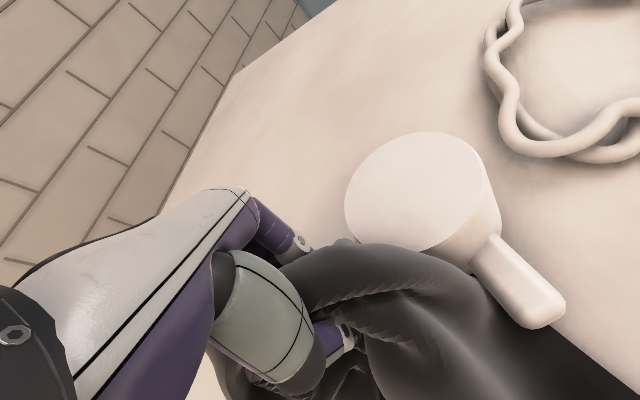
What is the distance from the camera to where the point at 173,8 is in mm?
1164

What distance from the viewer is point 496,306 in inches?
7.62

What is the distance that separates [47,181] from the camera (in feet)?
2.655

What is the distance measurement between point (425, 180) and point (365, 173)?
5.8cm

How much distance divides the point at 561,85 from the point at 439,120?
11.2 centimetres

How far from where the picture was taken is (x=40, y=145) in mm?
808

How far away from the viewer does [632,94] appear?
213 mm

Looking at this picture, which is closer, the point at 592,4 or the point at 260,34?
the point at 592,4

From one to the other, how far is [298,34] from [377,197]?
2.663 ft

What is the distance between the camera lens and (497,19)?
0.340m

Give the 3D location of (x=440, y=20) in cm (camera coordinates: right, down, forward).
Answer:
(19.4, -28.9, 41.2)

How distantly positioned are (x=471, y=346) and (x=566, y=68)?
11.24 inches

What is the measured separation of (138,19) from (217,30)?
37.1 cm

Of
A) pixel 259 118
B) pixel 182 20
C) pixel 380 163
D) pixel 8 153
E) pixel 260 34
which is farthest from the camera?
pixel 260 34

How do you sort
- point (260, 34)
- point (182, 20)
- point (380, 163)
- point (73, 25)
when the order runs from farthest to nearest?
point (260, 34), point (182, 20), point (73, 25), point (380, 163)

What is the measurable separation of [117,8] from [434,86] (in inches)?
50.76

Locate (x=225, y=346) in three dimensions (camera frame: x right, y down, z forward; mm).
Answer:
(-28, 44, 77)

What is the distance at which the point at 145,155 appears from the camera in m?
1.027

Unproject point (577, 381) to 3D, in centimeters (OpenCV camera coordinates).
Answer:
(16.0, 11.3, 15.9)

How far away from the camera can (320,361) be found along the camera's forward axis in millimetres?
93

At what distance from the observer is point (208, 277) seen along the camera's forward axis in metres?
0.069

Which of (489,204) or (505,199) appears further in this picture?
(505,199)

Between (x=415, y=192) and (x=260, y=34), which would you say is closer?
(x=415, y=192)
